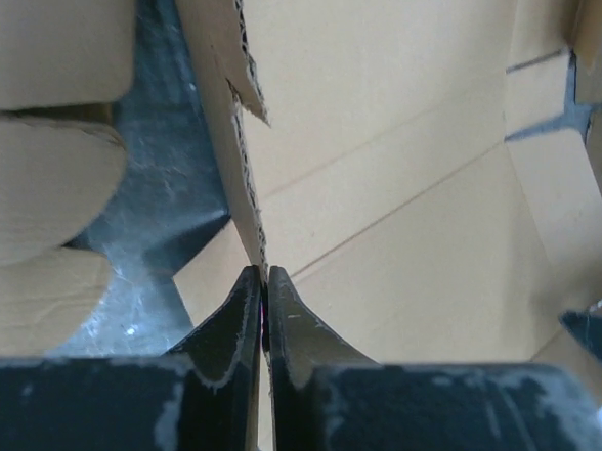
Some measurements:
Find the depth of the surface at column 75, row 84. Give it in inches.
6.7 inches

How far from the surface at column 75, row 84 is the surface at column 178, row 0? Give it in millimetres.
66 millimetres

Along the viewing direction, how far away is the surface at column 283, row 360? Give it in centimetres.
7.5 centimetres

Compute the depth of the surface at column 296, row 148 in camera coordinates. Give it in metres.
0.259 metres

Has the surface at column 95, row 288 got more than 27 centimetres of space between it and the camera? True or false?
false

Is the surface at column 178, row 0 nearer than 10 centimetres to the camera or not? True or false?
false

